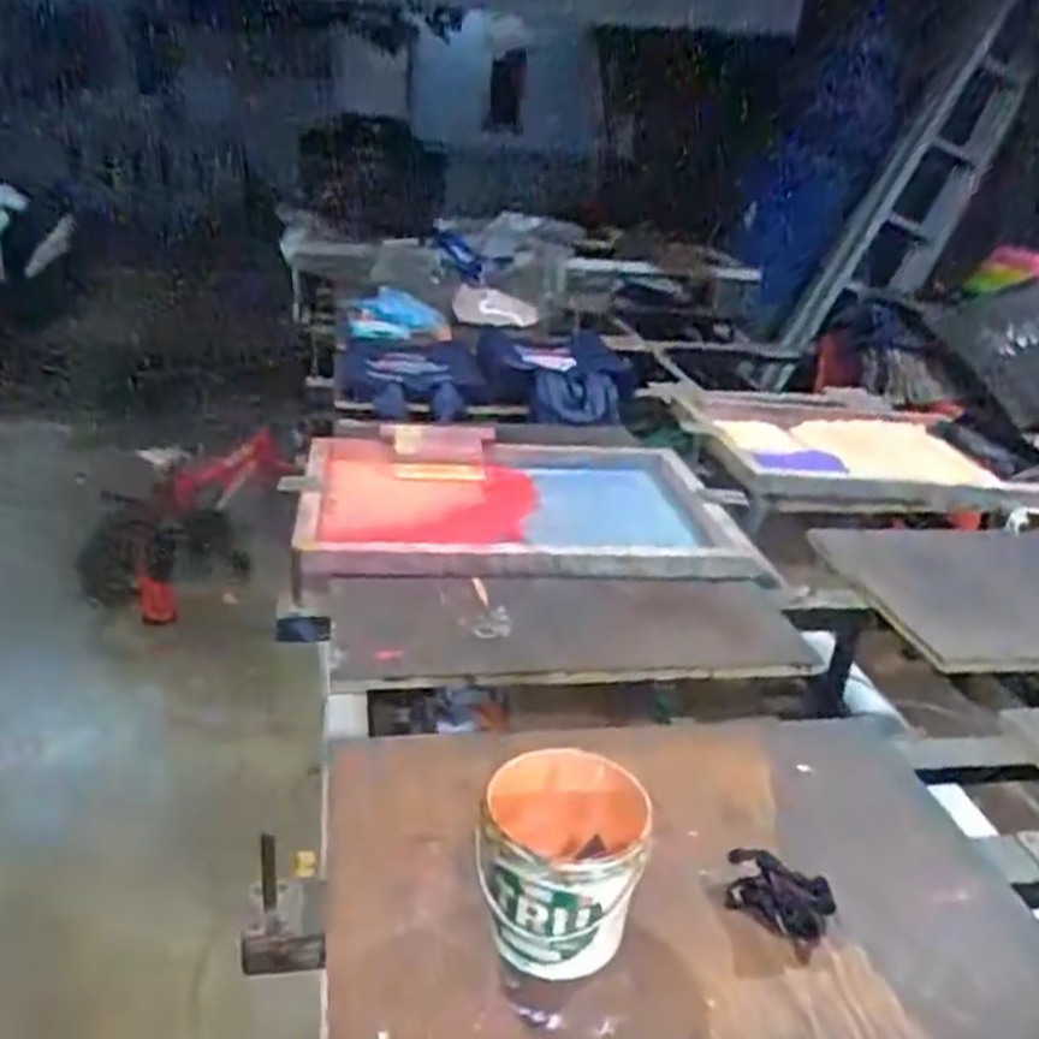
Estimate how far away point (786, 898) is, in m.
0.75
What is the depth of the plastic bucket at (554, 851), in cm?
73.0
